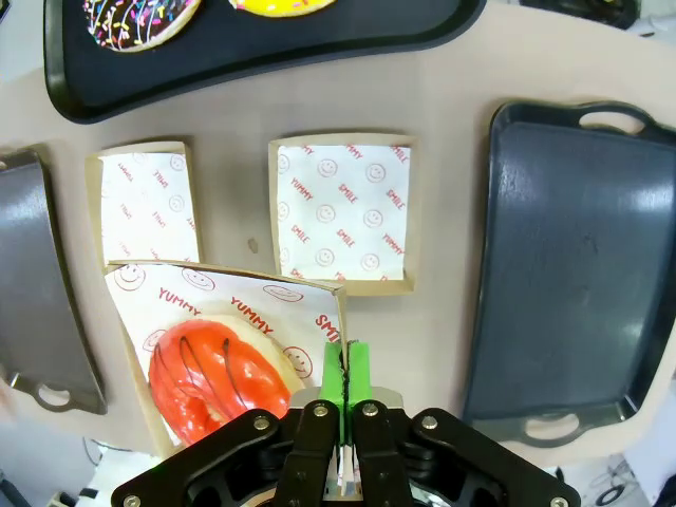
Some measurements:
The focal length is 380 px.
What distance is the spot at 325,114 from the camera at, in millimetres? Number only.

333

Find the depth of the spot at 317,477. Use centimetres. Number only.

7.7

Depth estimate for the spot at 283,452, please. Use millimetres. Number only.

96

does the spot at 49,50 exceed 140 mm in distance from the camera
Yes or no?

Yes.

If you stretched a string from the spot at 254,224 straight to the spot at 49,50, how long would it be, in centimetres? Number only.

34.8

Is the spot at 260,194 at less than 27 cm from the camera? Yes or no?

No.

